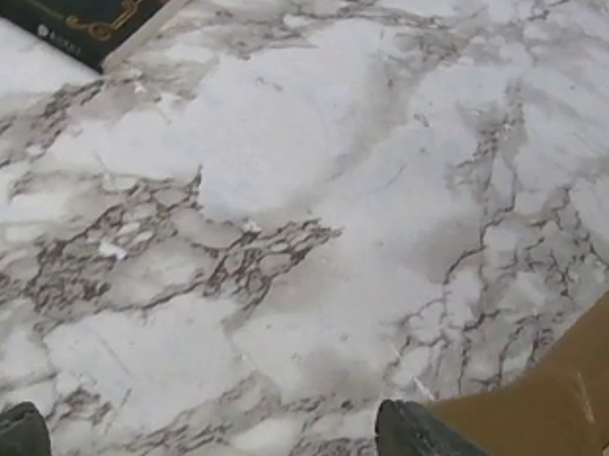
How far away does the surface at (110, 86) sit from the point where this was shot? 0.30 metres.
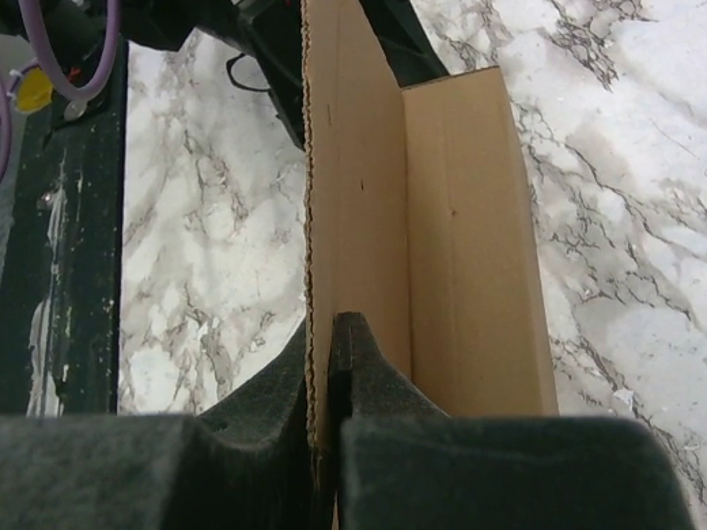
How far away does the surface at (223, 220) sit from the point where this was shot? 0.41 metres.
